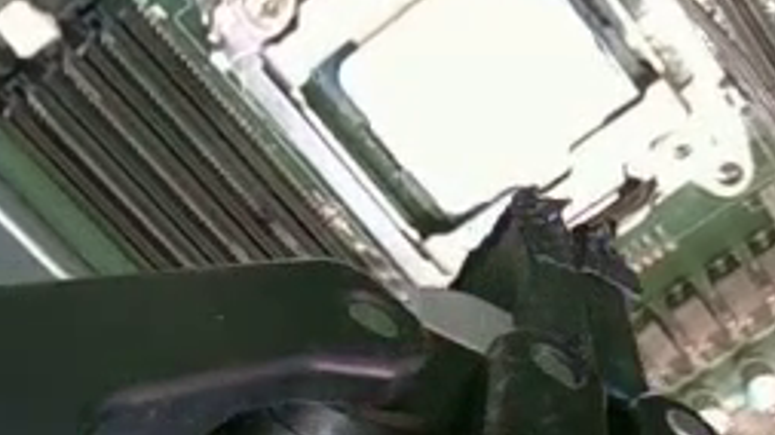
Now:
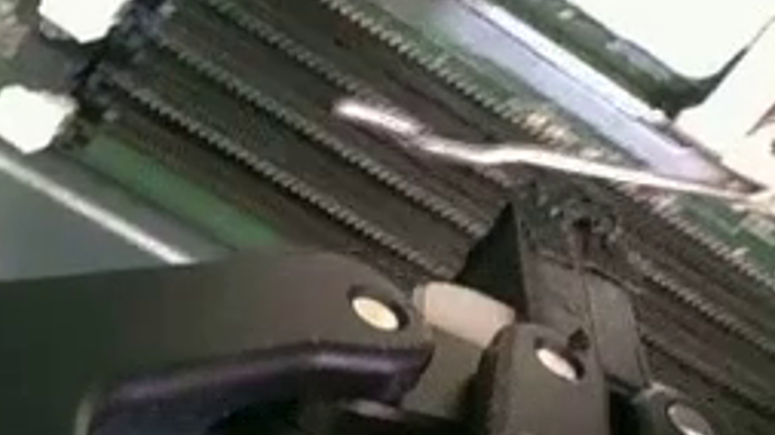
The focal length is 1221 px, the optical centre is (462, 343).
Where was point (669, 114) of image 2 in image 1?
[423, 233]
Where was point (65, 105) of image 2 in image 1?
out of view
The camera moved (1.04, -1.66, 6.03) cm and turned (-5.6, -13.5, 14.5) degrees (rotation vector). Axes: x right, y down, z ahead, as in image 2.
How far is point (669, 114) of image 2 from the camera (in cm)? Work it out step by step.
In image 1: (423, 233)
Lens distortion: small
Corrected for the turn = (423, 233) rotated by (5.6, 13.5, -14.5) degrees = (670, 86)
Parallax in y = 86 - 114 = -28 px
Pixels from centre = 86 - 343 = -257 px
Depth = (focal length × move down - pixels from centre × move ahead) / parallax = (1221 × (-1.66) - (-257) × 6.03) / (-28) = (-2026.86 - (-1549.71)) / (-28) = -477.15 / (-28) = 17.0 cm
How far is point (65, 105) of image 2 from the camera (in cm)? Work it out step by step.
In image 1: out of view, so can't triangulate
Estimated depth ≈ 17.4 cm
